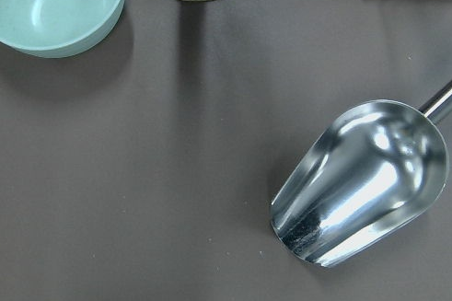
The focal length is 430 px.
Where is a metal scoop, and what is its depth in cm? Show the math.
Pixel: (375, 170)
Endpoints: (368, 102), (430, 206)
Apparent span = sqrt((430 - 368)^2 + (206 - 102)^2) = 121 px
Physical span: about 9.3 cm
Depth = focal length * physical span / apparent span = 430 * 9.3 / 121 = 33.0 cm
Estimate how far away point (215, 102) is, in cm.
39.1
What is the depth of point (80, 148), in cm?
38.4
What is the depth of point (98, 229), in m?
0.366
